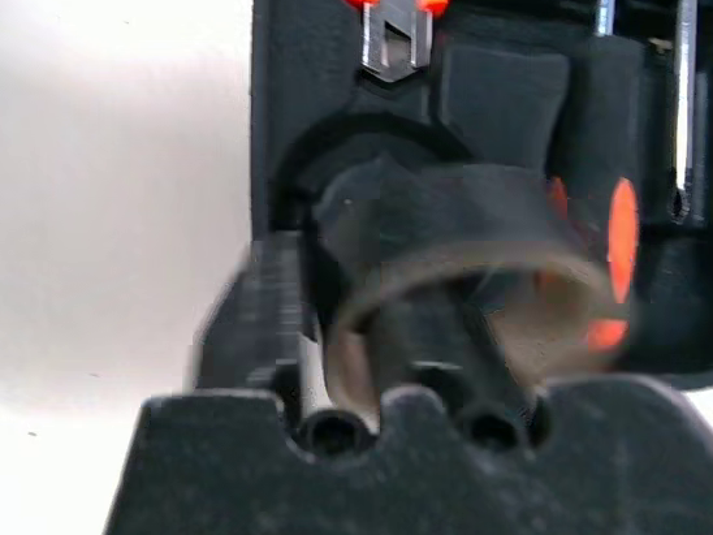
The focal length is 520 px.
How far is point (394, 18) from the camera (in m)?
0.14
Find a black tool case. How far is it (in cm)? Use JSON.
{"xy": [495, 83], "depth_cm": 13.6}
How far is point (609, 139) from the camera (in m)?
0.14
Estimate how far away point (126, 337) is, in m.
0.14
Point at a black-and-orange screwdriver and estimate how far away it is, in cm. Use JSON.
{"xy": [596, 175], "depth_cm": 13.7}
